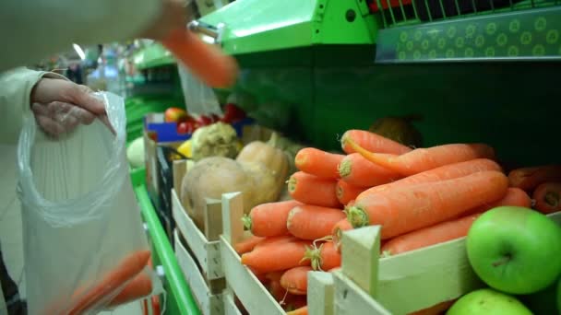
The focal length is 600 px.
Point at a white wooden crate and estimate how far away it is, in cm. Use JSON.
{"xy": [198, 238], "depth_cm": 85.9}
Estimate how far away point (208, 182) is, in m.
0.943
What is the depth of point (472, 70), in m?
0.857
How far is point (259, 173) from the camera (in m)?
0.995
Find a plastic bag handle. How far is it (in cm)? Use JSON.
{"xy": [92, 196], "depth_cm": 73.1}
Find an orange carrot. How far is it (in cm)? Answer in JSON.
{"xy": [426, 202], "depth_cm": 61.8}
